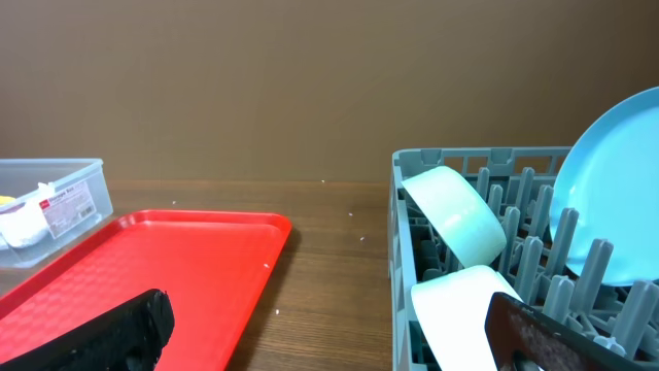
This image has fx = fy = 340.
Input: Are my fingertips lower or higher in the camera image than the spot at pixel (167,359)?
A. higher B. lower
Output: A. higher
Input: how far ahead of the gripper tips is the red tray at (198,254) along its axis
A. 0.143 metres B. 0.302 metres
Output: B. 0.302 metres
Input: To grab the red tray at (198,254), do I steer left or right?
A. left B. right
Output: A. left
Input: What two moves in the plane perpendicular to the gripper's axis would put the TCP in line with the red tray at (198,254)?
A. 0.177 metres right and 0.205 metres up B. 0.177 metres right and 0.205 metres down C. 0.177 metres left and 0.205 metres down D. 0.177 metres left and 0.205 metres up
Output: C. 0.177 metres left and 0.205 metres down
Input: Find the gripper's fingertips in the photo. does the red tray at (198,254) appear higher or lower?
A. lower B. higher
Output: B. higher
